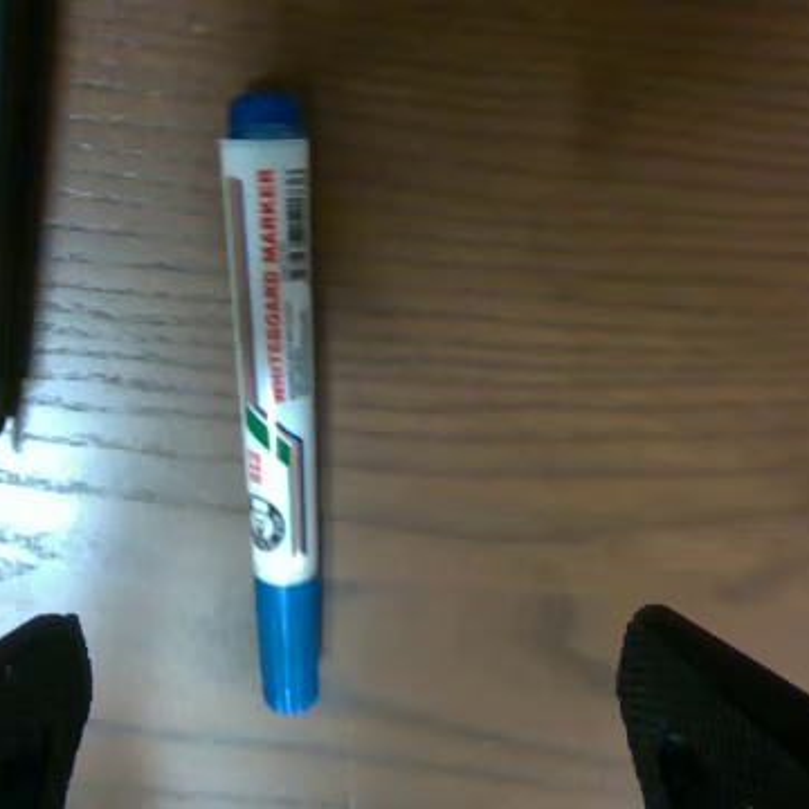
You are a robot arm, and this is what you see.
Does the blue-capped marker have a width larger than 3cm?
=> no
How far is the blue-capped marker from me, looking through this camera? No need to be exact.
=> 13cm
